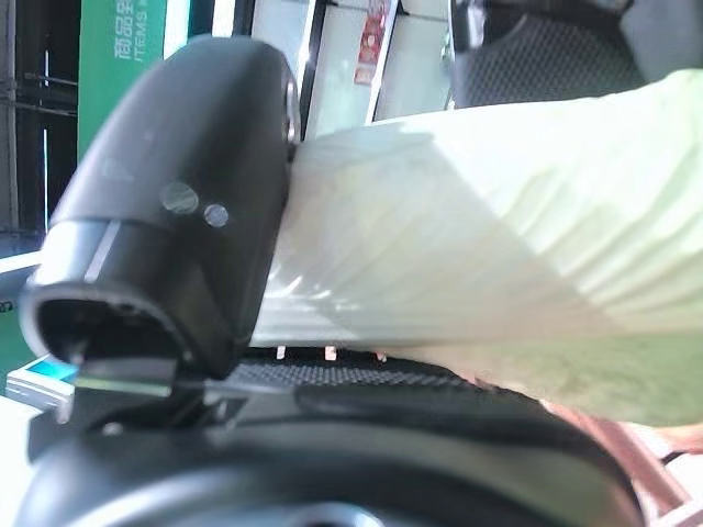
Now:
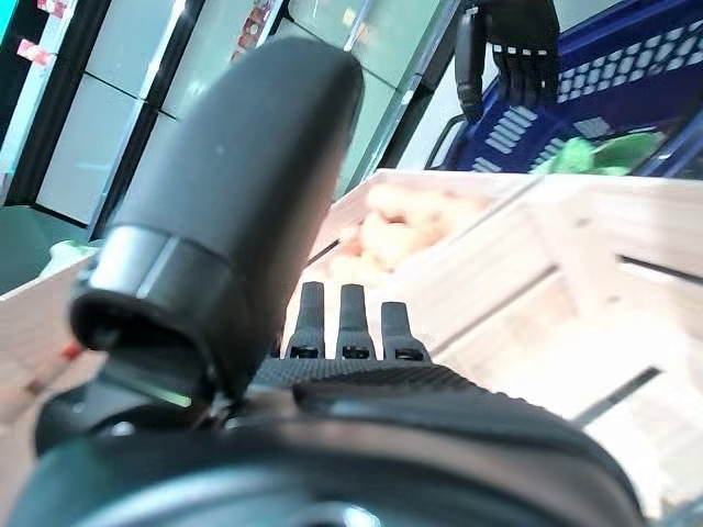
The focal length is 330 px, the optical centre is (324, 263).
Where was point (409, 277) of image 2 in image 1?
out of view
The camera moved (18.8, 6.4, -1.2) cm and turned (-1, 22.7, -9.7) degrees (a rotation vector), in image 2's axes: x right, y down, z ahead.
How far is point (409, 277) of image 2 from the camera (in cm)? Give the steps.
In image 1: out of view, so can't triangulate
Estimated depth ≈ 27.1 cm
